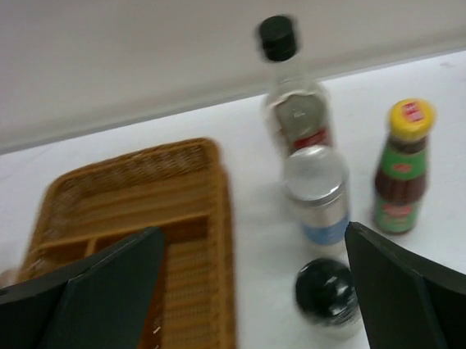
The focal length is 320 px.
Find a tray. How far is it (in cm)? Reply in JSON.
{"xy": [170, 187], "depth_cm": 50.1}
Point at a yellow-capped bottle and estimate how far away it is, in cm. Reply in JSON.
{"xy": [399, 183], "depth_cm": 28.9}
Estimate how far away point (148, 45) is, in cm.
51.7
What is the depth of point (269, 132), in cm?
51.8
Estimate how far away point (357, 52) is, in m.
0.55
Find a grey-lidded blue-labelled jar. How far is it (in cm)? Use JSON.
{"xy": [316, 170], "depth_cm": 28.2}
